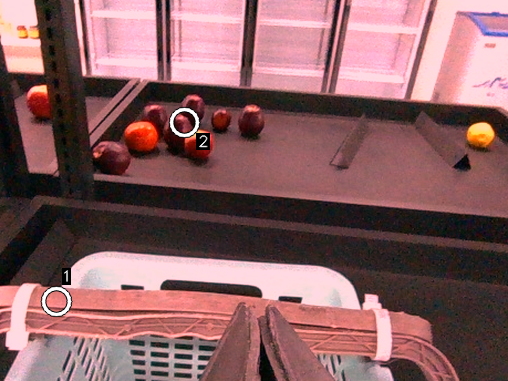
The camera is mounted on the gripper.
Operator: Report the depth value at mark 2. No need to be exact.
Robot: roughly 1219 mm
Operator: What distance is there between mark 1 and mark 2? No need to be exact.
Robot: roughly 1013 mm
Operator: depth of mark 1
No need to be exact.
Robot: roughly 240 mm
